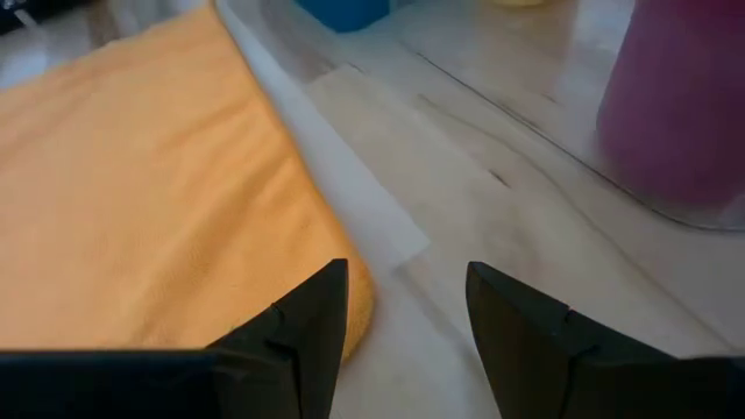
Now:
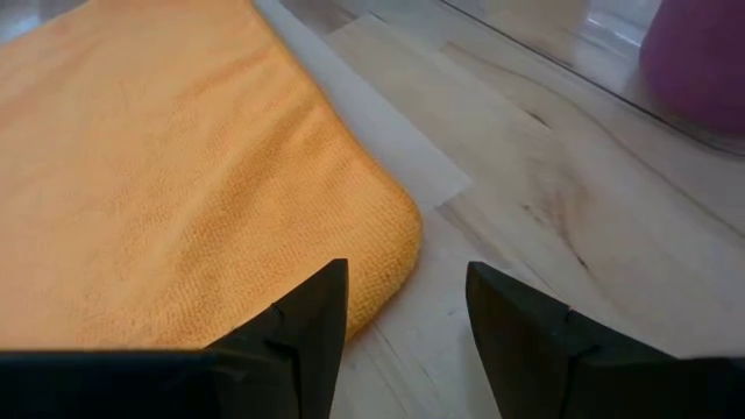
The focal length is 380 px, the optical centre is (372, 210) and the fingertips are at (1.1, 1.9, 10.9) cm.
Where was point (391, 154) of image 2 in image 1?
[355, 211]
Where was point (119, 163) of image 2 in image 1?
[101, 212]
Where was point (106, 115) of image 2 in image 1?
[93, 164]
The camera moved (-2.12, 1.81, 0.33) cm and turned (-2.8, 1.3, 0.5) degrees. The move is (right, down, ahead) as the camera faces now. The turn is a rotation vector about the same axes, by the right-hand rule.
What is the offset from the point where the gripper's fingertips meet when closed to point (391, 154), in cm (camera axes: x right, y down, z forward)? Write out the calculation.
In image 1: (355, 211)
Lens distortion: small
Without the rotation = (355, 211) rotated by (2.8, -1.3, -0.5) degrees = (346, 193)
Disparity in x = 346 - 391 = -45 px
Pixels from centre = 346 - 372 = -26 px
Depth = (focal length · move right - pixels from centre · move ahead) / disparity = (380 · (-2.12) - (-26) · 0.33) / (-45) = (-805.6 - (-8.58)) / (-45) = -797.02 / (-45) = 17.7 cm
Right of the camera = (x - centre x) · depth / focal length = (391 - 372) · 17.7 / 380 = 0.9 cm
Down from the camera = (y - centre y) · depth / focal length = (154 - 210) · 17.7 / 380 = -2.6 cm
Offset = (right, down, depth) - fingertips = (0.9, -2.6, 17.7) - (1.1, 1.9, 10.9) = (-0.2, -4.5, 6.8) cm
Between the fingers? no
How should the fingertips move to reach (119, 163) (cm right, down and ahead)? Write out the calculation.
In image 1: (101, 212)
Lens distortion: small
Without the rotation = (101, 212) rotated by (2.8, -1.3, -0.5) degrees = (88, 196)
Disparity in y = 196 - 163 = 33 px
Pixels from centre = 196 - 210 = -14 px
Depth = (focal length · move down - pixels from centre · move ahead) / disparity = (380 · 1.81 - (-14) · 0.33) / 33 = (687.8 - (-4.62)) / 33 = 692.42 / 33 = 21.0 cm
Right of the camera = (x - centre x) · depth / focal length = (119 - 372) · 21.0 / 380 = -14.0 cm
Down from the camera = (y - centre y) · depth / focal length = (163 - 210) · 21.0 / 380 = -2.6 cm
Offset = (right, down, depth) - fingertips = (-14.0, -2.6, 21.0) - (1.1, 1.9, 10.9) = (-15.1, -4.5, 10.1) cm
Between the fingers? no
